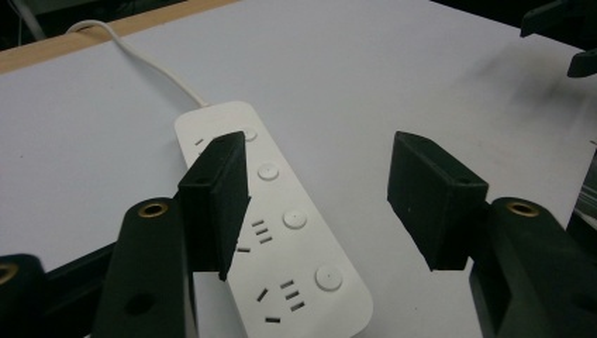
Q1. Distance from the round button at (x=328, y=275) to the power strip at (x=302, y=295) (cm)? Leave out the unit.
A1. 1.8

